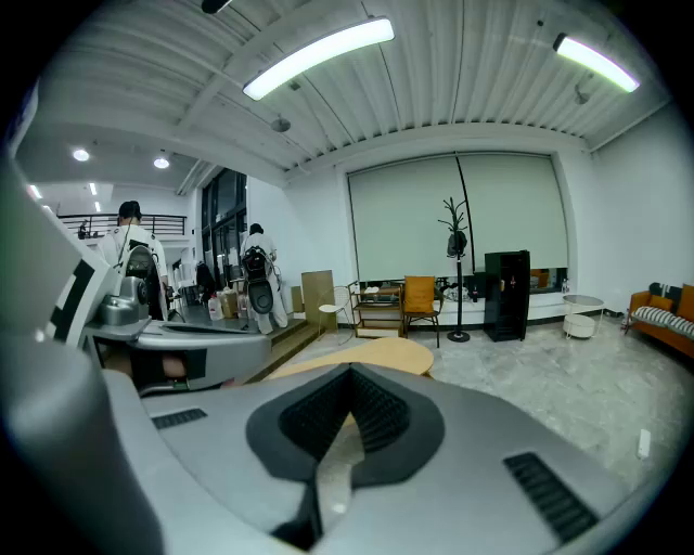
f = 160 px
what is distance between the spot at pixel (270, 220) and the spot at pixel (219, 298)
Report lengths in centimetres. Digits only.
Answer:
190
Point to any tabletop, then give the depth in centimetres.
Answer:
(369, 352), 106 centimeters
